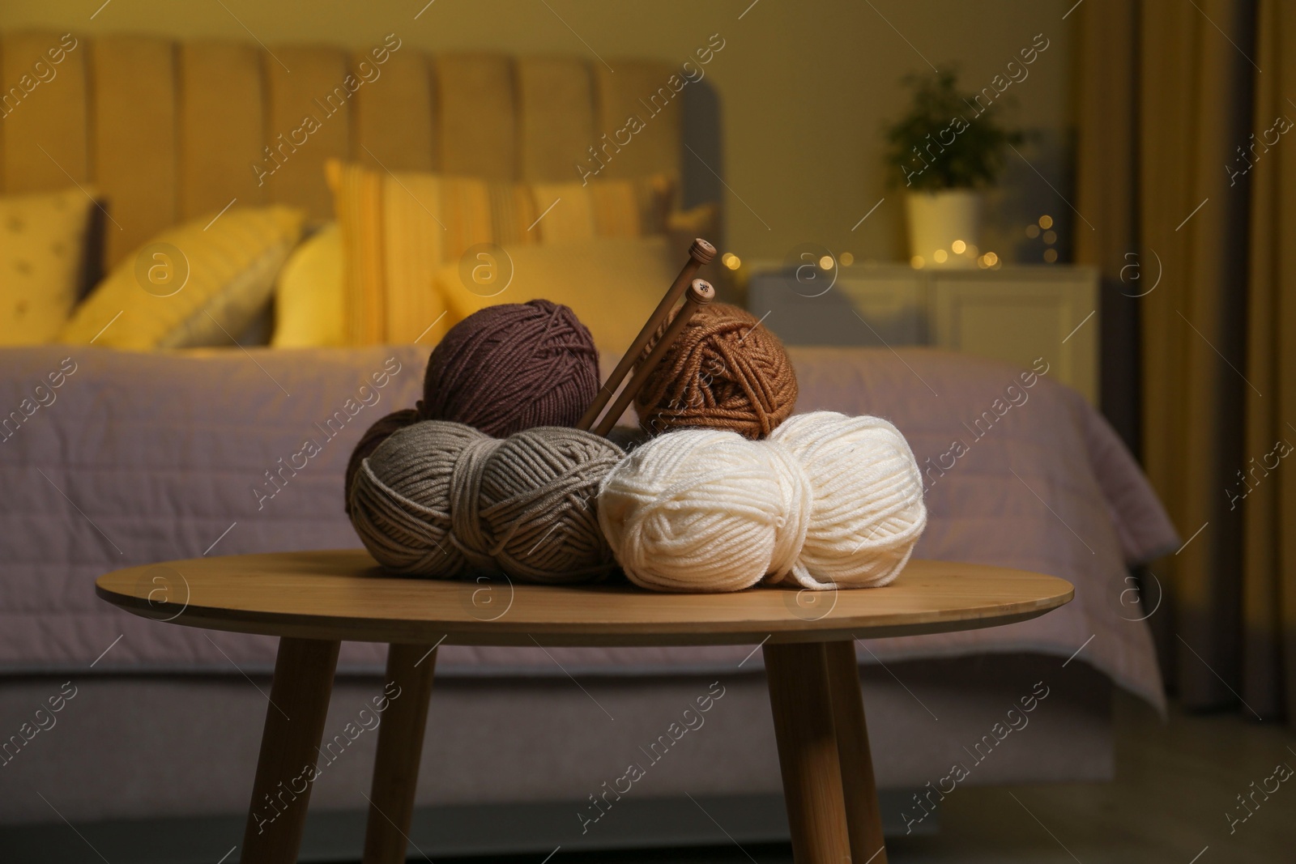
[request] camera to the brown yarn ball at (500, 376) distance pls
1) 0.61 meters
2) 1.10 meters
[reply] 2) 1.10 meters
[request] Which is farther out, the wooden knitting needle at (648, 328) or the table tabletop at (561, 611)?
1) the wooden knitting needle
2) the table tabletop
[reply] 1) the wooden knitting needle
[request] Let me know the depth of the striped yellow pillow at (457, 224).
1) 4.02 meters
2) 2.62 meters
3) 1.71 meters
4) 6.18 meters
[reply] 2) 2.62 meters
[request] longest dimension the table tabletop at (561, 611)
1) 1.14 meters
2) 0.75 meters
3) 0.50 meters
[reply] 3) 0.50 meters
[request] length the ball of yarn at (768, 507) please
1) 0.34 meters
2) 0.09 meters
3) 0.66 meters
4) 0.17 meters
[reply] 4) 0.17 meters
